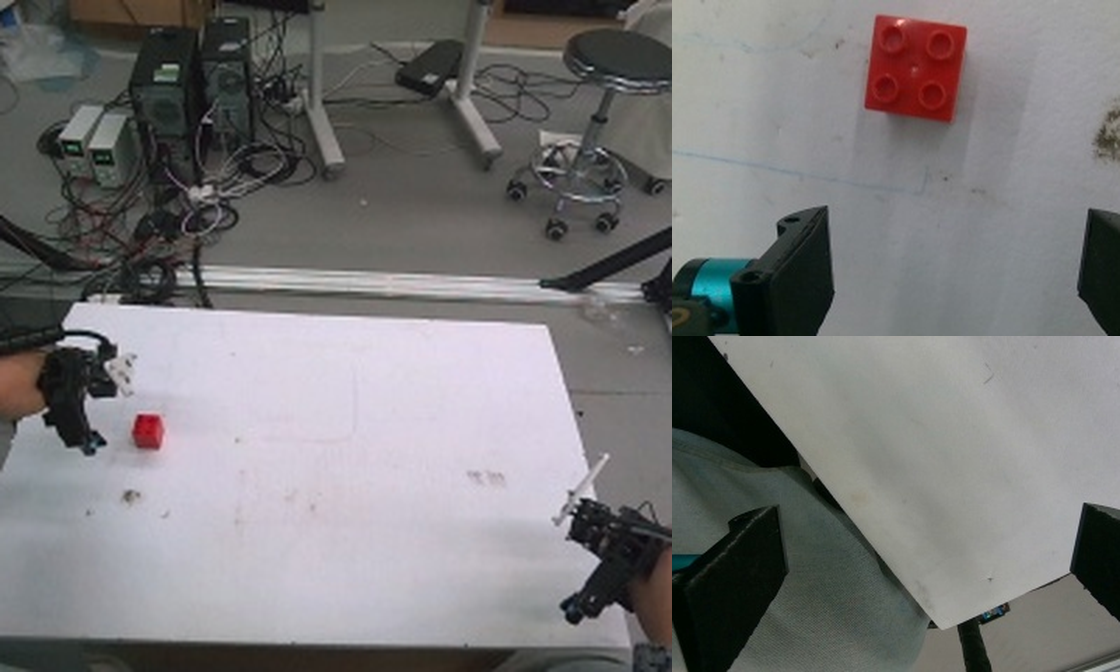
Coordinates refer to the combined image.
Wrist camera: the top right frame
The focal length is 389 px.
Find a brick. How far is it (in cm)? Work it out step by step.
Location: (915, 68)
Edges: (869, 60), (960, 75)
Apparent size = sqrt((960 - 869)^2 + (75 - 60)^2) = 92 px
Real size ≈ 3.1 cm
Distance from the camera = focal length * real size / apparent size = 389 * 3.1 / 92 = 13.1 cm
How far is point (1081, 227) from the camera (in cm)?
17.5
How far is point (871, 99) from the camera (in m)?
0.135
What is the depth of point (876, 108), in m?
0.136
